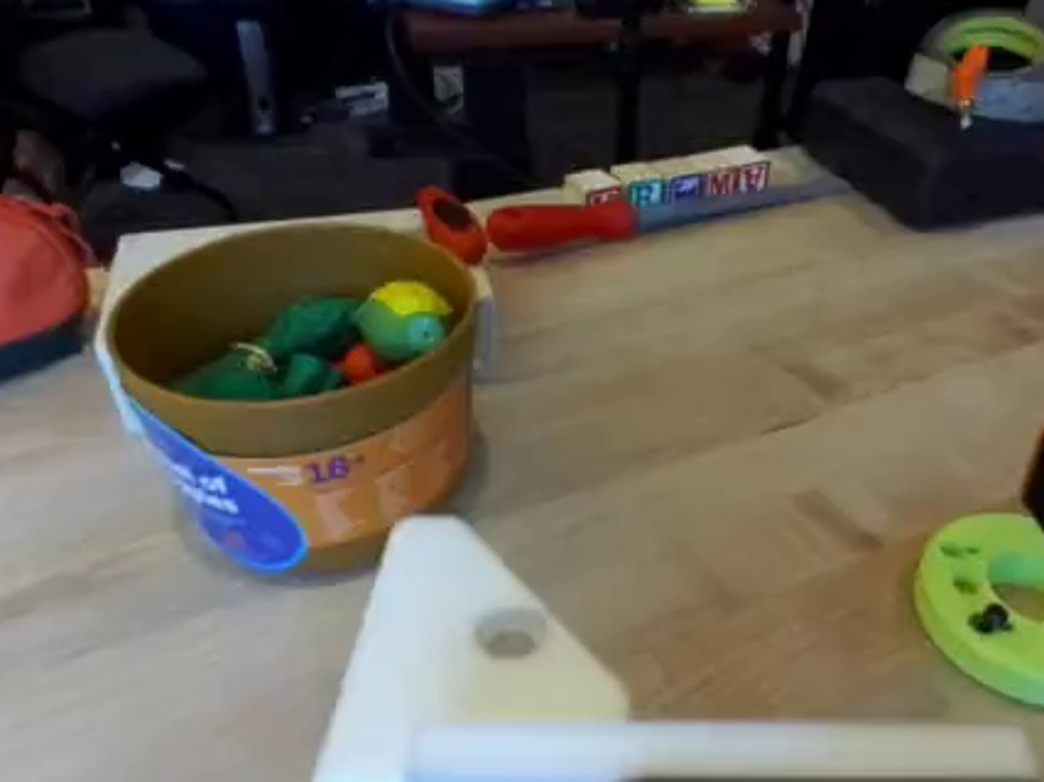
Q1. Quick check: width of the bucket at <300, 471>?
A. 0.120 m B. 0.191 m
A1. A.

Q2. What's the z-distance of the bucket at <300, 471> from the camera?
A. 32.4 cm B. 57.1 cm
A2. A.

